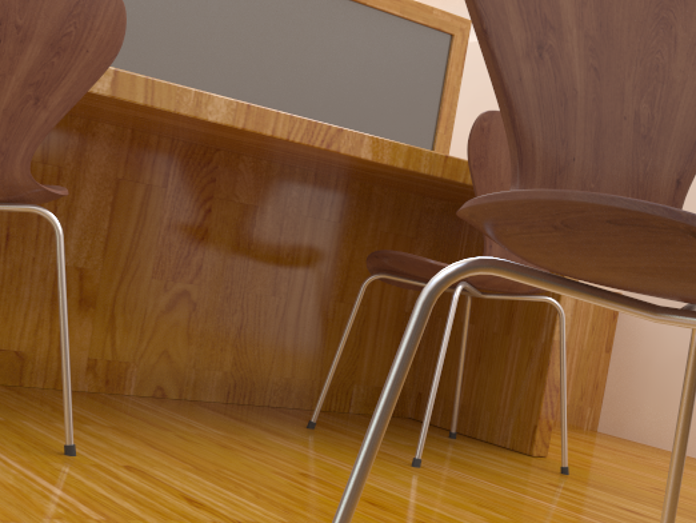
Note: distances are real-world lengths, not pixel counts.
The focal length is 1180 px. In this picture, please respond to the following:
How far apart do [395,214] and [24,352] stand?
980 millimetres

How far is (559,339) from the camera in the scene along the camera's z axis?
265cm

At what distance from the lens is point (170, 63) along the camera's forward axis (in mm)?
2583

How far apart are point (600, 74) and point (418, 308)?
9.6 inches

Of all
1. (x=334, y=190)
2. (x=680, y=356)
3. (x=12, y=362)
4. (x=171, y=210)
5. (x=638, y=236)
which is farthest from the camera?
(x=680, y=356)

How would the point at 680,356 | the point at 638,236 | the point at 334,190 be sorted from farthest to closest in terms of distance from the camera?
the point at 680,356
the point at 334,190
the point at 638,236

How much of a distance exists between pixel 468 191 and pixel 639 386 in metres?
1.10

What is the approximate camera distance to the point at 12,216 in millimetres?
2360

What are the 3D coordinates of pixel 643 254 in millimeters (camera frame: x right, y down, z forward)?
(162, -4, 651)

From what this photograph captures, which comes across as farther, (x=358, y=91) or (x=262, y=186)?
(x=358, y=91)

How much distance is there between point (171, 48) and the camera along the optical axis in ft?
8.47

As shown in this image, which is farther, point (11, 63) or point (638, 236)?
point (11, 63)

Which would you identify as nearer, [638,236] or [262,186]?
[638,236]

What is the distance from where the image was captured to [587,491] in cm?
225

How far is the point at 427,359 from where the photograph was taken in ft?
9.75

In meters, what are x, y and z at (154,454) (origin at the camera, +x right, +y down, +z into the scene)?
(-0.31, 0.31, 1.88)

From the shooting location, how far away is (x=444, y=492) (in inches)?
77.5

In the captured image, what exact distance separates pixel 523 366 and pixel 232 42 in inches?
38.6

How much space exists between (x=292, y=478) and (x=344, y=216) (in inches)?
41.8

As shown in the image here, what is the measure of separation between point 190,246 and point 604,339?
4.67 ft

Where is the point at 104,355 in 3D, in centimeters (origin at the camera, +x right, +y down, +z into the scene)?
(-52, 20, 250)

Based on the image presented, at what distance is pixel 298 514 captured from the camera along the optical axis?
1603mm

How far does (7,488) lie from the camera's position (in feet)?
4.81
